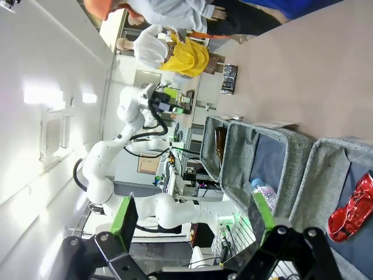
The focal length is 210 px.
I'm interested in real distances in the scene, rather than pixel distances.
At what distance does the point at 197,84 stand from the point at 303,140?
203.4 cm

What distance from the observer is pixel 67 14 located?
7.592 feet

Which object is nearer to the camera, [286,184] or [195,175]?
[286,184]

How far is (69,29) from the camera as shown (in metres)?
2.535

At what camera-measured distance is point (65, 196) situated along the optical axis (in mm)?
3469

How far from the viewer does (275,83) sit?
58.1cm

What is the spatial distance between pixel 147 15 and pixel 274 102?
995mm

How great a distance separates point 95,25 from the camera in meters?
3.704

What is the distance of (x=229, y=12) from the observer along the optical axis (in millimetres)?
1037

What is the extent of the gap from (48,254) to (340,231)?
12.659ft

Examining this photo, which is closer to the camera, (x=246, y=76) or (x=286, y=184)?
(x=286, y=184)

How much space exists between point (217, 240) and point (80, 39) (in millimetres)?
3680

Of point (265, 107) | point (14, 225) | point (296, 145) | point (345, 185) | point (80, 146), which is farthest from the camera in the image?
point (80, 146)

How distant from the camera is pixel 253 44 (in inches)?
29.17

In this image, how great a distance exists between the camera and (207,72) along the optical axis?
95.87 inches

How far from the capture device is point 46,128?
2.596 meters

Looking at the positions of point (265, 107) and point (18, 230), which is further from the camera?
point (18, 230)

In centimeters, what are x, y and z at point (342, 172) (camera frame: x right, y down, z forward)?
(28.0, 5.1, 30.5)

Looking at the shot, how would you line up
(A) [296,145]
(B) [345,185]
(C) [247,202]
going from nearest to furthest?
(B) [345,185], (A) [296,145], (C) [247,202]

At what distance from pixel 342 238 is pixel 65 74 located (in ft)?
11.880

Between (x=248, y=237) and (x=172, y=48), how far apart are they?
2.190 meters

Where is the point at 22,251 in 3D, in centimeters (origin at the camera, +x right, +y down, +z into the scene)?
(-216.3, 141.6, 190.2)

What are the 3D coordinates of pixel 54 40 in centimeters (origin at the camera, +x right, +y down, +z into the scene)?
(-180.1, -140.8, 224.6)
